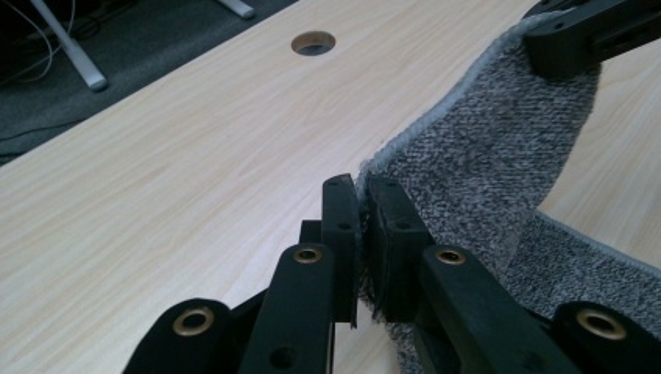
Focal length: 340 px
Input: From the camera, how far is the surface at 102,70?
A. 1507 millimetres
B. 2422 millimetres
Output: A
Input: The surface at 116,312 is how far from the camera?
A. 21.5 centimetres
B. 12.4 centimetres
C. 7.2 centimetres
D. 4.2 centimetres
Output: A
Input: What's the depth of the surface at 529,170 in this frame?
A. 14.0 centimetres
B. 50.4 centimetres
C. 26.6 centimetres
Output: A
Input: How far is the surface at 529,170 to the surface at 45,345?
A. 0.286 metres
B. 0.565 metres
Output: A
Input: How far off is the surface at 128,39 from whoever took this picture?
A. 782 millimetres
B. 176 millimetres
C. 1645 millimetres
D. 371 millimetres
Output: C
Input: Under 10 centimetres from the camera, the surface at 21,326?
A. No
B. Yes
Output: A
